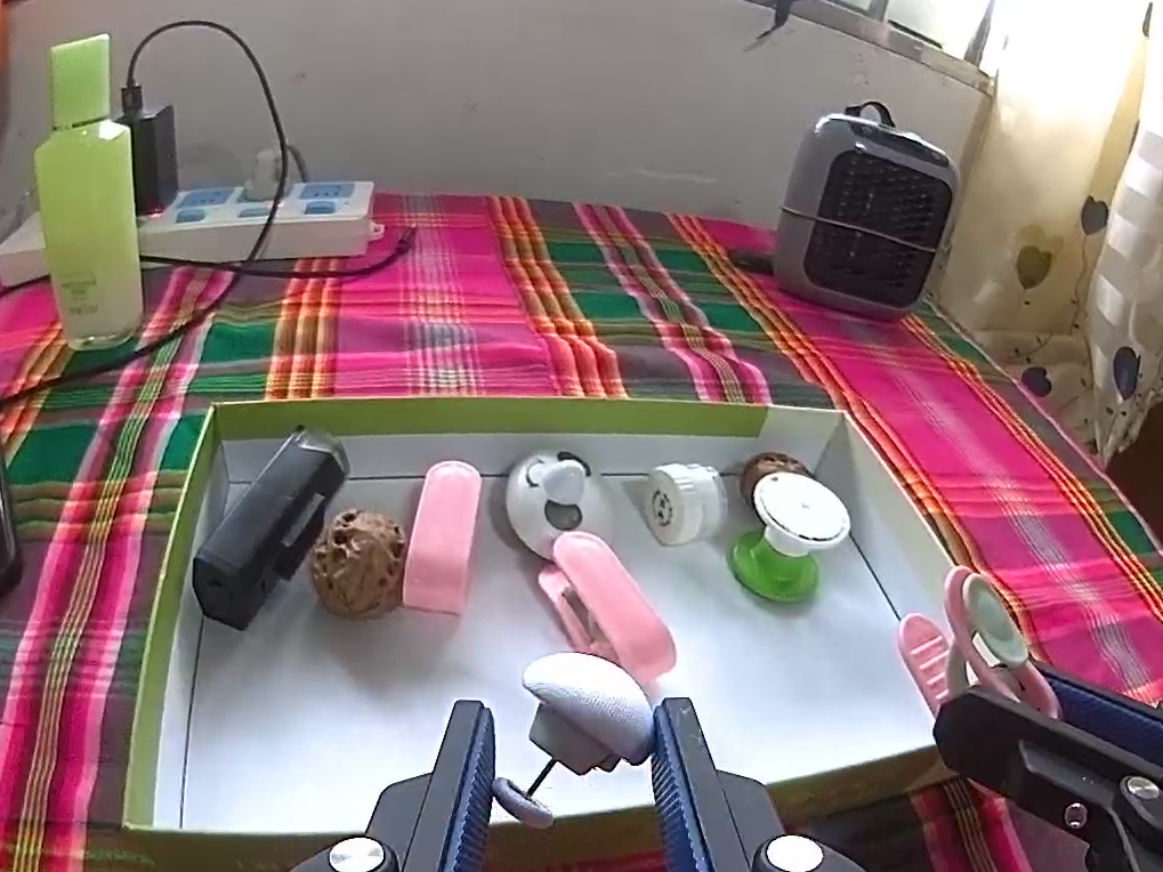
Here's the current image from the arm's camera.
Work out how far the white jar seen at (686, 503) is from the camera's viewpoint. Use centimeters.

22.8 centimeters

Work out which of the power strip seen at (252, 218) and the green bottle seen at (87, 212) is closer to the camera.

the green bottle

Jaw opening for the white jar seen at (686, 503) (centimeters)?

2.9 centimeters

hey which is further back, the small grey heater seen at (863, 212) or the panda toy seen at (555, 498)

the small grey heater

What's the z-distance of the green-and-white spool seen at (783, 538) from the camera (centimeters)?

21.7 centimeters

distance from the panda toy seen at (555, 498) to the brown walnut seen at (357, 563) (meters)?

0.068 meters

